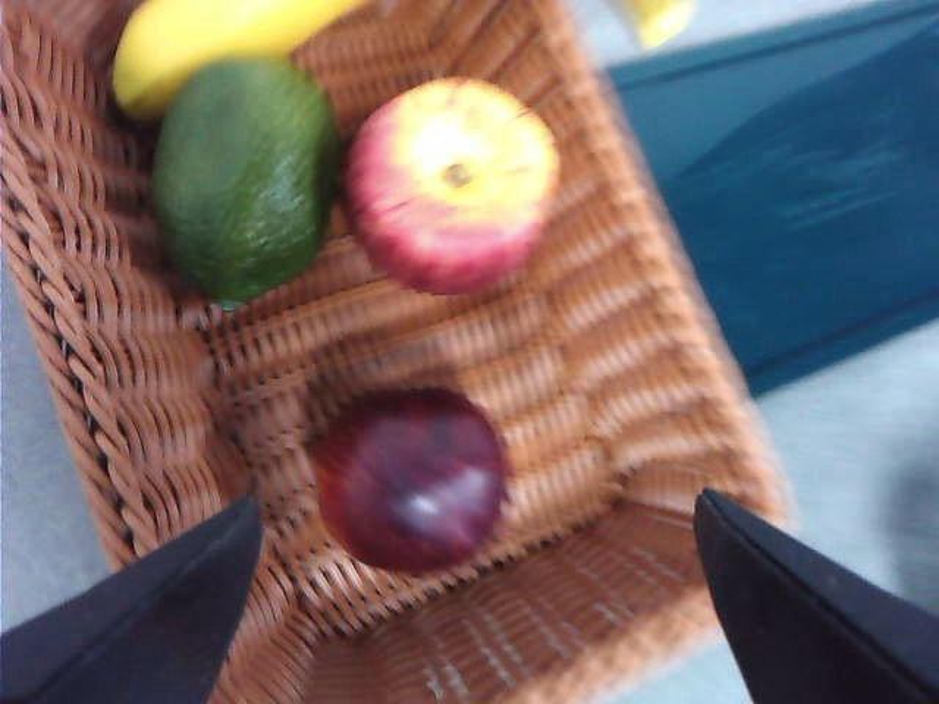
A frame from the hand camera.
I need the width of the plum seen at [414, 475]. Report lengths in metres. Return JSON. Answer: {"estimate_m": 0.059}
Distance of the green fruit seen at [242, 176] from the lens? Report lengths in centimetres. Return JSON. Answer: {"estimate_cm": 20.6}
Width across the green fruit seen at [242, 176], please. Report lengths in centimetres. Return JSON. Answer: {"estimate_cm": 5.6}
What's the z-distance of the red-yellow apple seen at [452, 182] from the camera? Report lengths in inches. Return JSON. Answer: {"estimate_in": 8.2}
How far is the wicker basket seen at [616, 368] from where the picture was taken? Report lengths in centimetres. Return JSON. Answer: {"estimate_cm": 25.3}
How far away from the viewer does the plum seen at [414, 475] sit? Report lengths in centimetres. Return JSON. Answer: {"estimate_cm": 19.2}
